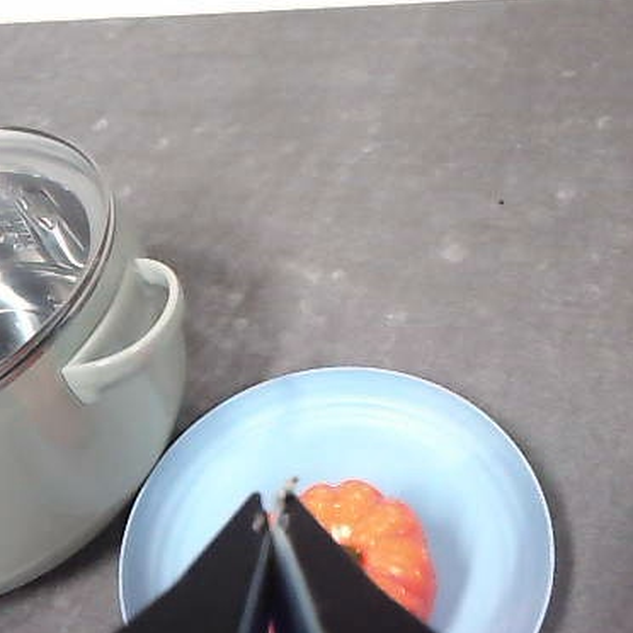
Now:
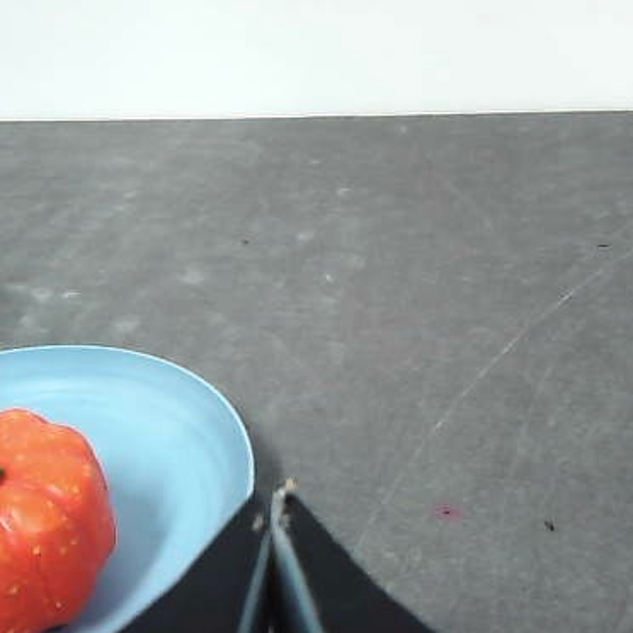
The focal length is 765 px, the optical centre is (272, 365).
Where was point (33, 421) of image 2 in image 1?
[372, 496]
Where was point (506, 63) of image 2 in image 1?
out of view
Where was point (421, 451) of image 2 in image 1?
out of view
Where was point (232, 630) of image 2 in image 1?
on the gripper
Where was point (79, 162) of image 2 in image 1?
[314, 78]
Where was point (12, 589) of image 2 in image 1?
out of view
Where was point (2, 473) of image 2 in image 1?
[361, 556]
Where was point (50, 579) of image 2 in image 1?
out of view
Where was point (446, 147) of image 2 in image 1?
out of view
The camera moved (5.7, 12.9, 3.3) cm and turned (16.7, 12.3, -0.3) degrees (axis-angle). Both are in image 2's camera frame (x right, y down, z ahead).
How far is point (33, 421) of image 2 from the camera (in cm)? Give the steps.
Same point in image 1: (372, 496)
Lens distortion: small
Without the rotation = (372, 496) rotated by (-16.7, -12.3, 0.3) degrees = (206, 745)
Disparity in y = 745 - 421 = 324 px
Pixels from centre = 745 - 365 = 380 px
Depth = (focal length · move down - pixels from centre · move ahead) / disparity = (765 · 12.9 - 380 · 3.3) / 324 = (9868.5 - 1254) / 324 = 8614.5 / 324 = 26.6 cm
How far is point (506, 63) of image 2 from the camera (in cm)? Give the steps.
Same point in image 1: out of view, so can't triangulate
Depth by eye ≈ 68.1 cm
